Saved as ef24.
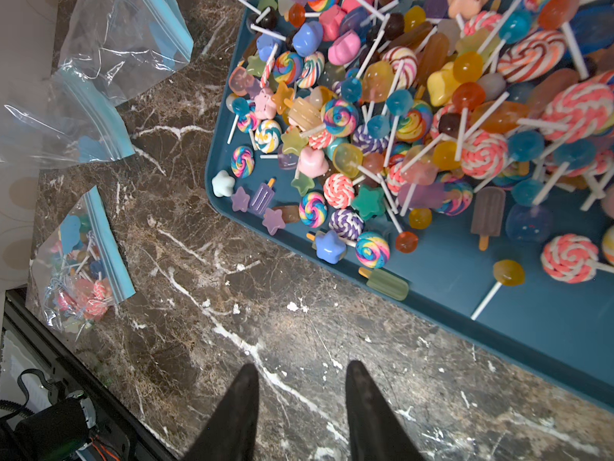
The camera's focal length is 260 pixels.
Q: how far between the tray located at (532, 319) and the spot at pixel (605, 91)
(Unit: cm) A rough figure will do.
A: 11
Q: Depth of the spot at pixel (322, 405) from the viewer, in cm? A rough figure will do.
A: 22
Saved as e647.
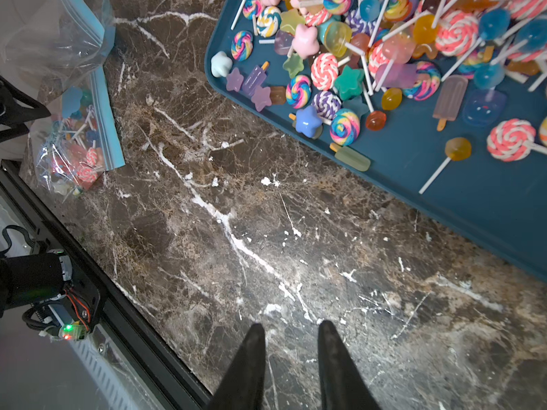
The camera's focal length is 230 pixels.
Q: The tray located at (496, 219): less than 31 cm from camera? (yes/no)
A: yes
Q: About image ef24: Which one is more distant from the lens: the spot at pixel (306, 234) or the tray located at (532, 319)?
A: spot at pixel (306, 234)
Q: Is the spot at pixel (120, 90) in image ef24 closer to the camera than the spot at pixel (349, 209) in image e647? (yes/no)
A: no
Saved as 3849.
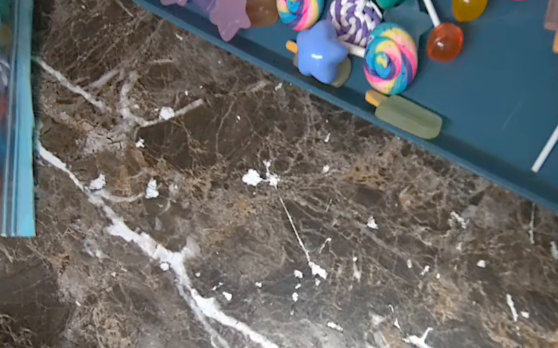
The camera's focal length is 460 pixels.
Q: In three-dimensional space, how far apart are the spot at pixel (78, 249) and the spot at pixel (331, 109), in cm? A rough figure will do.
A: 17
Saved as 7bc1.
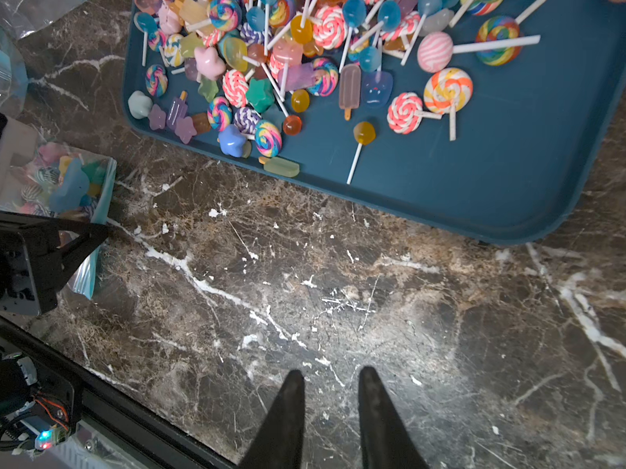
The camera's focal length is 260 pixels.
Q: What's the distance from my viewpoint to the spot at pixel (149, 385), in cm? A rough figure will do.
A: 30
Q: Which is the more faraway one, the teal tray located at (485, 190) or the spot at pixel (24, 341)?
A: spot at pixel (24, 341)
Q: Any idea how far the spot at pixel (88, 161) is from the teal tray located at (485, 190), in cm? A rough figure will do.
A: 39
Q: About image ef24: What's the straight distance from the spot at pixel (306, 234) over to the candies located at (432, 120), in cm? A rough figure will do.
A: 12
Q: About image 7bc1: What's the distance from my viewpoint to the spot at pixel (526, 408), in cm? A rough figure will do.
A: 16
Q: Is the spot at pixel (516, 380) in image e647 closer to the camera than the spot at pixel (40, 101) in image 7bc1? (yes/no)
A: yes
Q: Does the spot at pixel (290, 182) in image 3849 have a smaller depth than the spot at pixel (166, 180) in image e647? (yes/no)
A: yes
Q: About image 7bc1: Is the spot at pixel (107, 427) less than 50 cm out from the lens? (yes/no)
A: yes
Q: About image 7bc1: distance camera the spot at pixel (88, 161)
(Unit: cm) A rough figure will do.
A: 30
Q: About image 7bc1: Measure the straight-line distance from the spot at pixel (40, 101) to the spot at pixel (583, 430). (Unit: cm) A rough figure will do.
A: 60
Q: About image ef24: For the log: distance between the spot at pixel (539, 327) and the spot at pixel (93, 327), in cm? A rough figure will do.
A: 49
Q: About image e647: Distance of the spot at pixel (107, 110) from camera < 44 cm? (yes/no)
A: yes
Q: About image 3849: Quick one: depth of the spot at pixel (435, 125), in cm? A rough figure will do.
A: 19
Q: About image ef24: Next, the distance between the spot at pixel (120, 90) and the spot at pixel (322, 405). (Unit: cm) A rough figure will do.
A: 41
